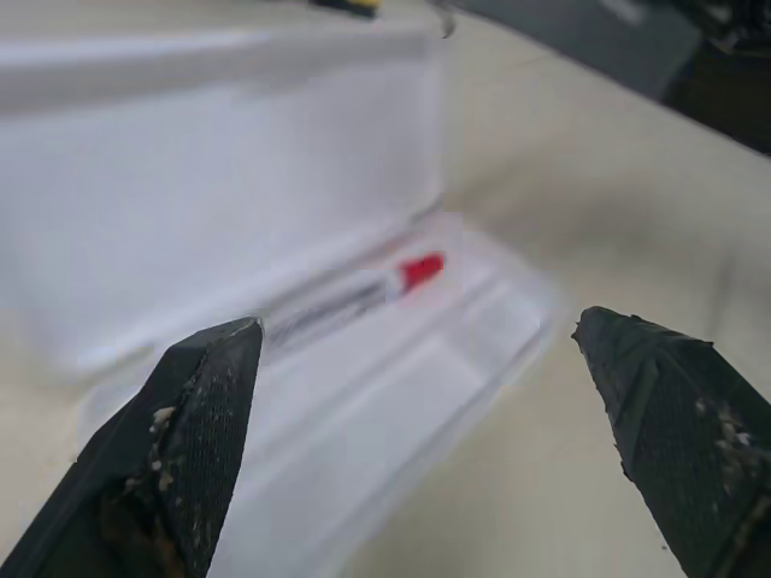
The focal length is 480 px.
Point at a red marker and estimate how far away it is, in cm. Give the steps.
Location: (333, 307)
Edge pixels: (343, 282), (359, 316)
Apparent span = √((359 - 343)² + (316 - 282)²) = 38 px
Actual span ≈ 1.7 cm
Depth = focal length × actual span / apparent span = 480 × 1.7 / 38 = 21.5 cm
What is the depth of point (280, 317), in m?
0.19
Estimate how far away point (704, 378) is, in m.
0.07
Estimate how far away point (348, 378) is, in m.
0.18
